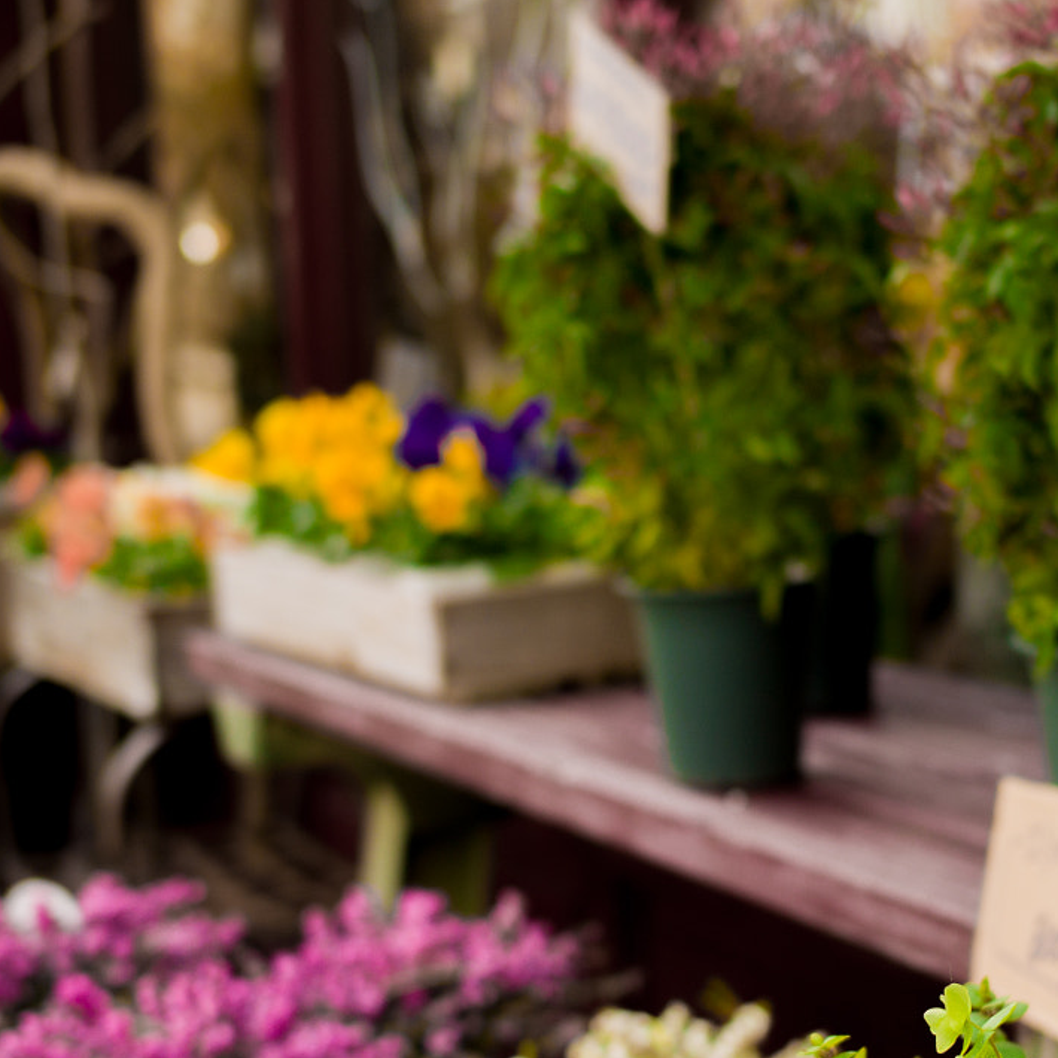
* **true width of the green plastic pot at (726, 686):** 0.11 m
* **proximity winner the green plastic pot at (726, 686) vs the weathered wooden planter at (428, 622):** The green plastic pot
